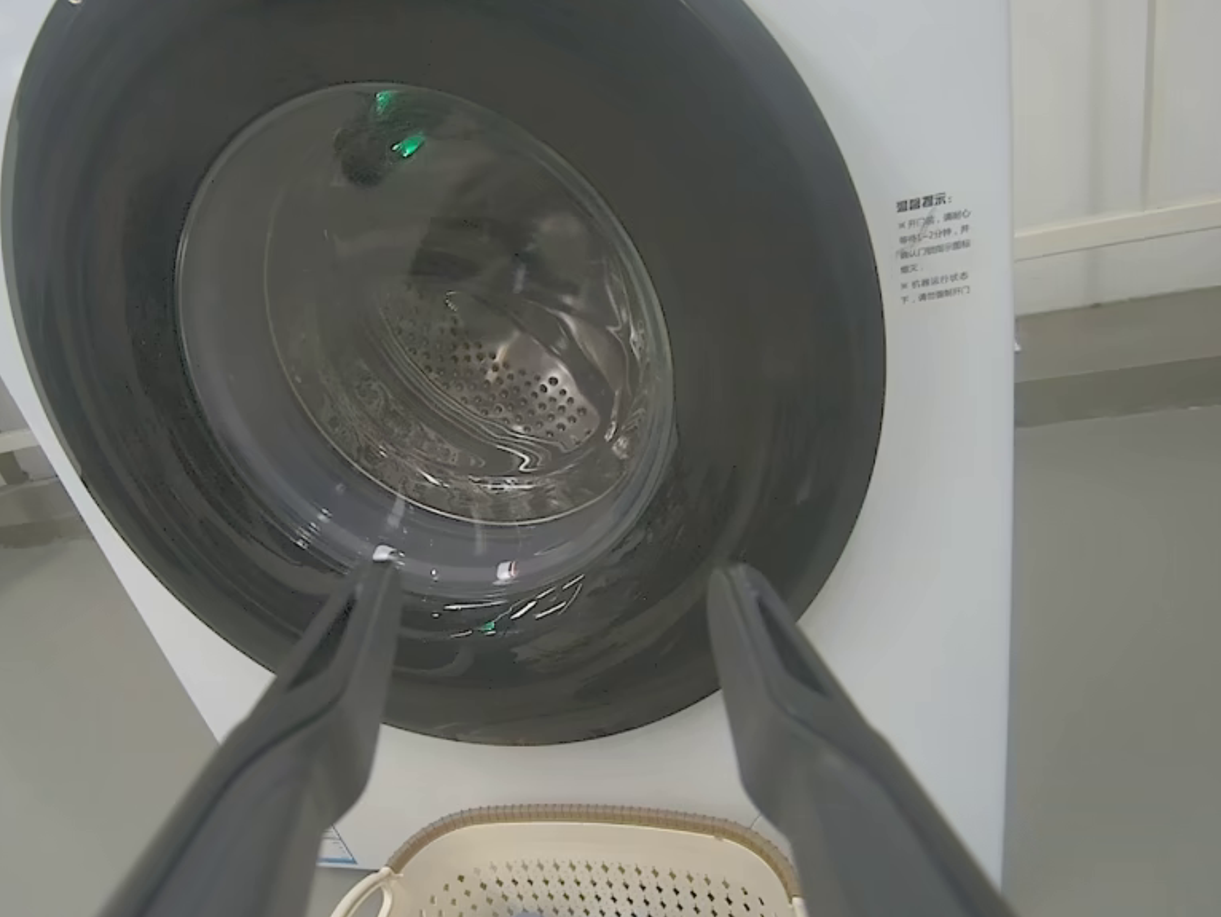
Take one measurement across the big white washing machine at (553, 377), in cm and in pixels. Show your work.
True size: about 59.0 cm
Endpoints: (5, 377), (1009, 377)
Size in the image = 1009 - 5 = 1004 px
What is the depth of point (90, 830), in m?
0.904
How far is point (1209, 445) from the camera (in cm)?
95.6
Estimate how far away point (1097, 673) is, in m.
0.708
